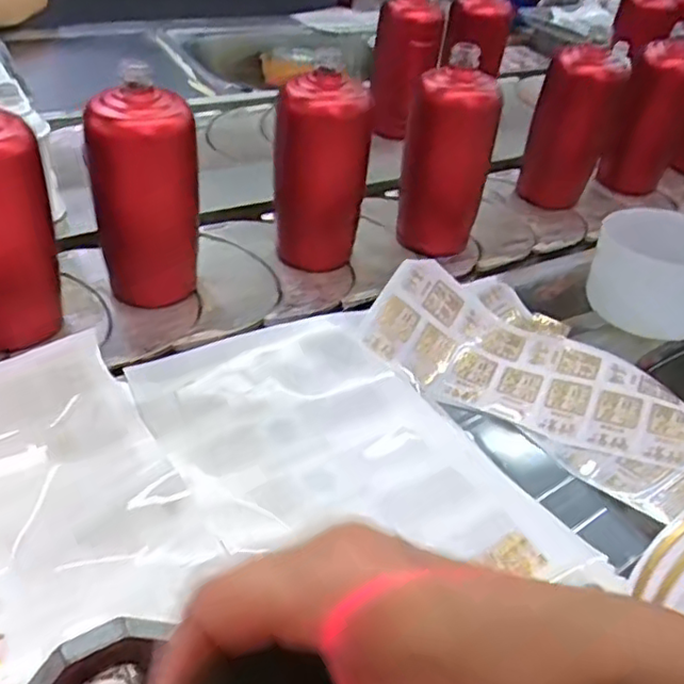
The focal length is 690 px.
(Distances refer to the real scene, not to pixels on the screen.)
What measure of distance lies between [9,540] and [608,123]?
824mm

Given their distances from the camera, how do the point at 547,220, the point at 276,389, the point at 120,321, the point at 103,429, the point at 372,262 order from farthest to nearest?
the point at 547,220
the point at 372,262
the point at 120,321
the point at 276,389
the point at 103,429

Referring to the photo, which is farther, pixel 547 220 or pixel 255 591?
pixel 547 220

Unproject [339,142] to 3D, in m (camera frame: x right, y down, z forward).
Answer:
(-0.002, -0.170, 0.584)

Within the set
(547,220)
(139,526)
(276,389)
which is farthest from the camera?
(547,220)

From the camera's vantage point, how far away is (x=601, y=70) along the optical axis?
0.744 m

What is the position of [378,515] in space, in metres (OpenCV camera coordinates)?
(0.025, 0.115, 0.457)

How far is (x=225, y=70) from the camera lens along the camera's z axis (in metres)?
1.368

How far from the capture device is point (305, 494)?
0.463 metres

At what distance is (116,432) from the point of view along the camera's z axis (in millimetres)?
410

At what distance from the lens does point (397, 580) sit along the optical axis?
18.2cm

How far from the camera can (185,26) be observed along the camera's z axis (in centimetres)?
132.0

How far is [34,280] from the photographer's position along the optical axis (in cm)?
51.4

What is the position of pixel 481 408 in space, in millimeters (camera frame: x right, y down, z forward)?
(112, 54, 551)

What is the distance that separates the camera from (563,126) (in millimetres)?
789

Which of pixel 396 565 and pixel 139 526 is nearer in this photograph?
pixel 396 565

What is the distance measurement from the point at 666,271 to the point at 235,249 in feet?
1.361

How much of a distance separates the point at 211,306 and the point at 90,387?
18.1cm

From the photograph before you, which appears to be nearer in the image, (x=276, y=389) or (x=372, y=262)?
(x=276, y=389)

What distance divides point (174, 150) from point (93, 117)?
6.1 centimetres

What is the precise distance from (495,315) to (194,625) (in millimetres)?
491

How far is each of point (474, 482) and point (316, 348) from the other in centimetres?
15.5

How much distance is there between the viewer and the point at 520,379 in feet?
1.903
